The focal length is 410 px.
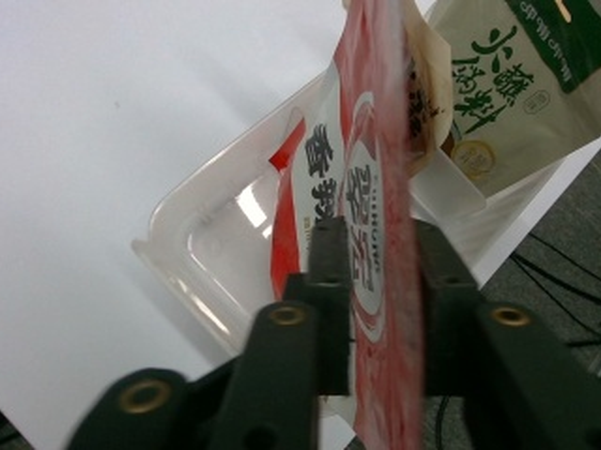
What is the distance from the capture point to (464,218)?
0.901ft

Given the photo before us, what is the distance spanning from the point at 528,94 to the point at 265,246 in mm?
189

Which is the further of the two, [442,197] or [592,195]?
[592,195]

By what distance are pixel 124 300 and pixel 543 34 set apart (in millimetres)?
284

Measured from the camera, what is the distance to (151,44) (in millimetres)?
312

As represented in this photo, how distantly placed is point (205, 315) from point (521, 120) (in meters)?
0.230

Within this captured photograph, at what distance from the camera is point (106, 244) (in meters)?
0.276

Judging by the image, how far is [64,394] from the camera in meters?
0.253

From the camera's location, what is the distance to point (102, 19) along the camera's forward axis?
12.28 inches

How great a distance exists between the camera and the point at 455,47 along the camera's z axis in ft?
0.790

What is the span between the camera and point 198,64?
1.026 ft

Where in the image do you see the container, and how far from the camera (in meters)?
(201, 254), 0.281 meters

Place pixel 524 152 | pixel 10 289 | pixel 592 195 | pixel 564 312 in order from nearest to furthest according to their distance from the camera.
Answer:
pixel 524 152
pixel 10 289
pixel 564 312
pixel 592 195

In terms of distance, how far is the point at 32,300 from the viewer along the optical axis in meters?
0.263

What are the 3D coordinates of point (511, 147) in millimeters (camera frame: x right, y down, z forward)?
(129, -48, 238)

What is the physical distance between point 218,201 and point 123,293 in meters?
0.085

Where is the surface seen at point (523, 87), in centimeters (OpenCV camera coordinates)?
(12.6, -7.8, 21.9)

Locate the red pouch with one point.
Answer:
[372, 188]

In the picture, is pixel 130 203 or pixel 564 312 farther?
pixel 564 312
